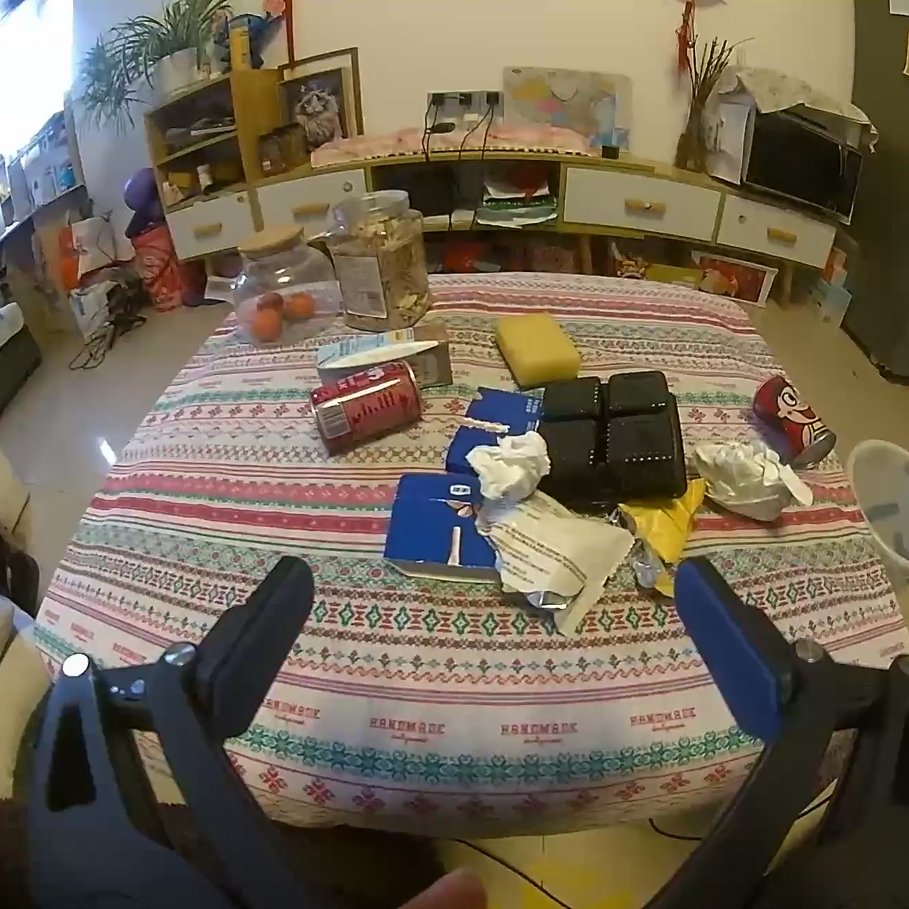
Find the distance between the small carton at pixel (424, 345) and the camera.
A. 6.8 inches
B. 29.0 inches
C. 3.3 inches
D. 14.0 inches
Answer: D.
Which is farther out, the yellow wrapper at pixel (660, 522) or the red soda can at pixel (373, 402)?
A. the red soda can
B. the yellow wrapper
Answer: A.
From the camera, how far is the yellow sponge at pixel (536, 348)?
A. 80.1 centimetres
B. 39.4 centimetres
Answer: B.
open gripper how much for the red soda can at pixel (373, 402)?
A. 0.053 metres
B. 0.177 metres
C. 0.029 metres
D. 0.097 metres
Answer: A.
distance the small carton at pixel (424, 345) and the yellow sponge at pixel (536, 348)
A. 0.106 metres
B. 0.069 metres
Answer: A.
